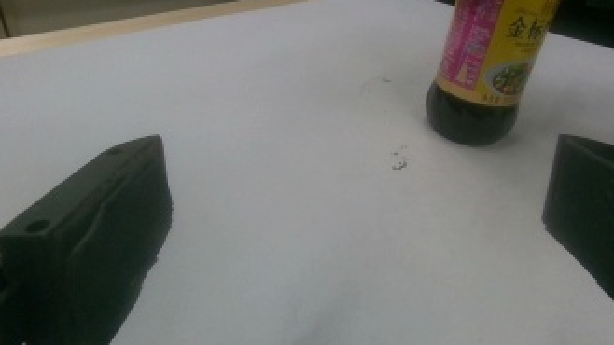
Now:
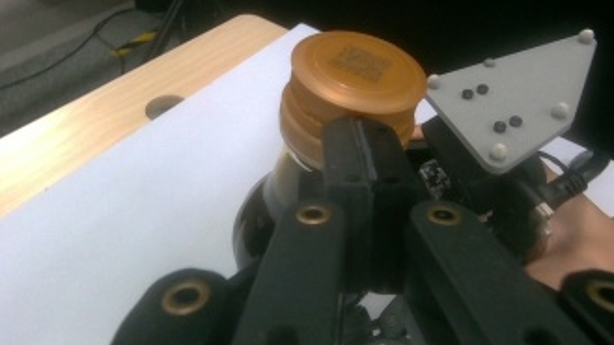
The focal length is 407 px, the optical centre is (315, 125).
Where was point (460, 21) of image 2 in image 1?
hidden
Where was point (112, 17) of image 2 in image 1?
hidden
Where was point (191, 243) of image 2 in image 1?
[284, 55]
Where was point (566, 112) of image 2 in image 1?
moved
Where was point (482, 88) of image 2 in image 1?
moved
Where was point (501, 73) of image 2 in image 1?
moved
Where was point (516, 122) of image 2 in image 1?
out of view
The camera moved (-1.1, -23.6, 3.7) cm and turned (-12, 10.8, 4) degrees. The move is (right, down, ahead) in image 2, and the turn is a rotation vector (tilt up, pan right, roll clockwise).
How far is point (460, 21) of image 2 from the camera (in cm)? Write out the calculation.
Same point in image 1: hidden, so can't triangulate
Estimated depth ≈ 106.4 cm
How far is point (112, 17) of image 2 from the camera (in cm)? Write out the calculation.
Same point in image 1: hidden, so can't triangulate
Estimated depth ≈ 172.5 cm
